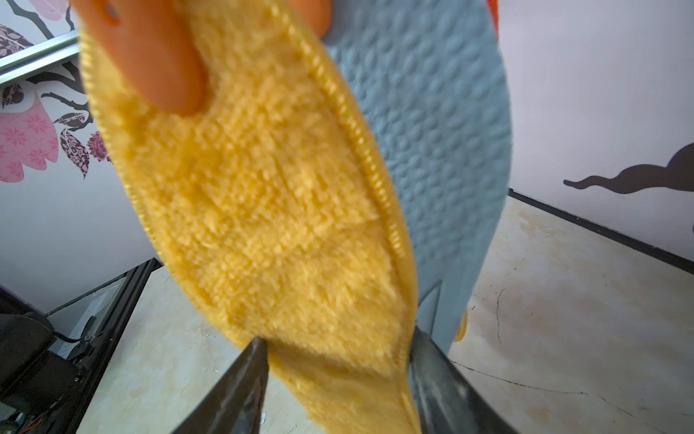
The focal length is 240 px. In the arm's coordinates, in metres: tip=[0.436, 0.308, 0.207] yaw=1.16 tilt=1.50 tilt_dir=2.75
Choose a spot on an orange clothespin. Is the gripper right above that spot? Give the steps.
Orange clothespin: at (138, 29)
Where the gripper would land: (340, 347)
Error right in the picture ≈ -0.009 m
Error up in the picture ≈ -0.002 m
Picture right, in the arm's axes = (cos(yaw), sin(yaw)) = (cos(1.16), sin(1.16)) = (0.399, 0.917)
Picture up, in the arm's axes = (-sin(yaw), cos(yaw)) = (-0.917, 0.399)
Move = error right × picture right + error up × picture up = -0.009 × (0.399, 0.917) + (-0.002) × (-0.917, 0.399) = (-0.002, -0.009) m
Goal = tip + move = (0.436, 0.308) + (-0.002, -0.009) = (0.434, 0.299) m
Distance to move = √((-0.002)² + (-0.009)²) = 0.009 m
Lined up (within 0.02 m)? 0.009 < 0.02, so yes
